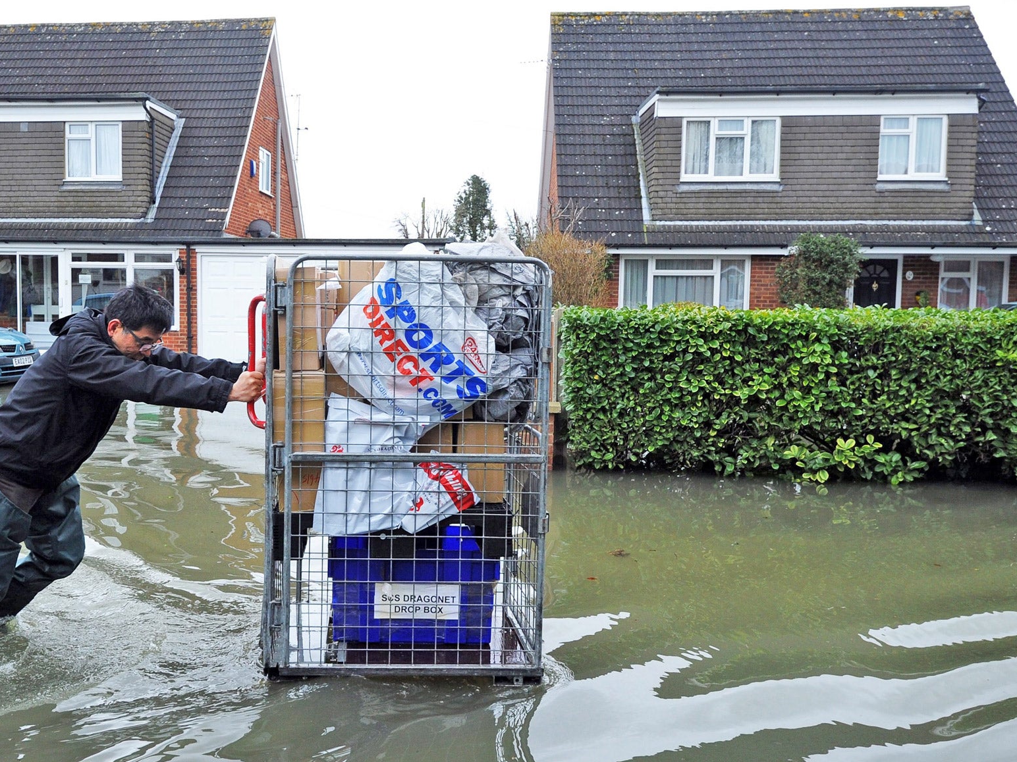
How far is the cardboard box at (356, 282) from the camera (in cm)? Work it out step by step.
Opposite edges: (337, 266), (383, 266)
Real span ≈ 17.8 cm
Apparent span = 383 − 337 = 46 px
Focal length ≈ 1010 px
Depth = focal length × real span / apparent span = 1010 × 17.8 / 46 = 390.8 cm
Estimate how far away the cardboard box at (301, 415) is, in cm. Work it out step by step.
Opposite edges: (297, 371), (297, 451)
Real span ≈ 30.6 cm
Apparent span = 451 − 371 = 80 px
Depth = focal length × real span / apparent span = 1010 × 30.6 / 80 = 386.3 cm
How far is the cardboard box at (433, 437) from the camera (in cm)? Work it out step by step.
Opposite edges: (414, 447), (457, 447)
Real span ≈ 16.3 cm
Apparent span = 457 − 414 = 43 px
Depth = focal length × real span / apparent span = 1010 × 16.3 / 43 = 382.9 cm
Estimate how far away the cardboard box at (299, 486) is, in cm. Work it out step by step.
Opposite edges: (299, 465), (299, 512)
Real span ≈ 18.3 cm
Apparent span = 512 − 465 = 47 px
Depth = focal length × real span / apparent span = 1010 × 18.3 / 47 = 393.3 cm
